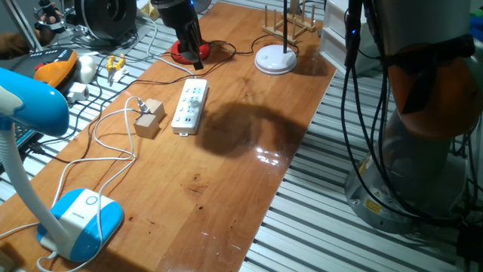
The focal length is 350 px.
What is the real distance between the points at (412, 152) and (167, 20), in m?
0.558
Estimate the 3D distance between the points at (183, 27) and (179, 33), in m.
0.015
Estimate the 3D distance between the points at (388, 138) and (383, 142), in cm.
1.3
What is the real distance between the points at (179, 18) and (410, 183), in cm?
56.8
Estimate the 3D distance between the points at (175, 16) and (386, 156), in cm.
51.2
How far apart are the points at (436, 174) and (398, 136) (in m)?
0.099
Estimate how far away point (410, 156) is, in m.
0.659
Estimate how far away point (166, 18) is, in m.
0.728
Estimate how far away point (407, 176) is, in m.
0.662
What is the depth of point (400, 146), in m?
0.670
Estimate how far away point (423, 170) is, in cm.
65.2
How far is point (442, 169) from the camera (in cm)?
65.5
